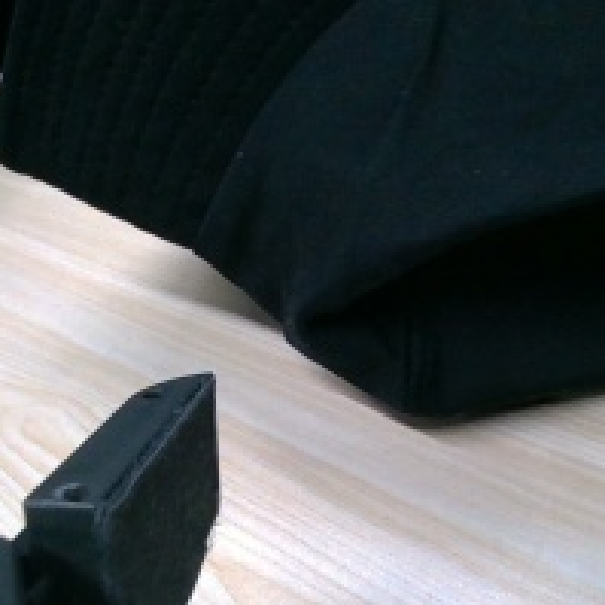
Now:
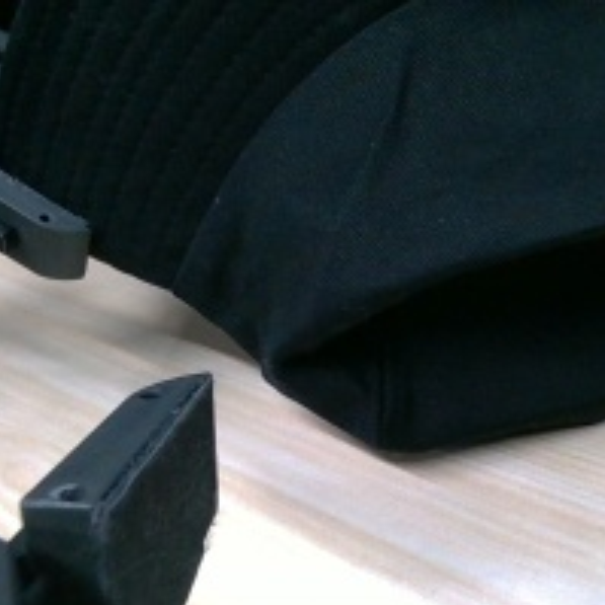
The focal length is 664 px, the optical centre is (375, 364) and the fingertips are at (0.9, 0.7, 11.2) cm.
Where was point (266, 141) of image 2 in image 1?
[291, 91]
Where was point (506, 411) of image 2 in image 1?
[536, 375]
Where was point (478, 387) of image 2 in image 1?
[509, 350]
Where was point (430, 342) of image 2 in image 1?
[460, 302]
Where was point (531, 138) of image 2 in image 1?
[572, 86]
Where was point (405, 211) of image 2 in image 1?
[439, 163]
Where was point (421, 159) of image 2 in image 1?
[455, 108]
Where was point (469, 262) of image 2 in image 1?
[506, 216]
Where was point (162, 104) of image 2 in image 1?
[183, 53]
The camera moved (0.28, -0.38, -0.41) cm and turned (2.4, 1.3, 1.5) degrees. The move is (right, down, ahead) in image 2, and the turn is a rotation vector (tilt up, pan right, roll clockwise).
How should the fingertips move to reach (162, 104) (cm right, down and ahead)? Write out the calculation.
Same point in image 1: (183, 53)
Lens distortion: small, but the parallax is too slight for a reliable depth
Depth by eye ≈ 17.2 cm
Right of the camera = (x - centre x) · depth / focal length = (162 - 375) · 17.2 / 664 = -5.5 cm
Down from the camera = (y - centre y) · depth / focal length = (104 - 364) · 17.2 / 664 = -6.7 cm
From the fingertips = (right, down, depth) - fingertips = (-5.5, -6.7, 17.2) - (0.9, 0.7, 11.2) = (-6.4, -7.4, 6.0) cm
Would the fingertips close on that exact spot? no
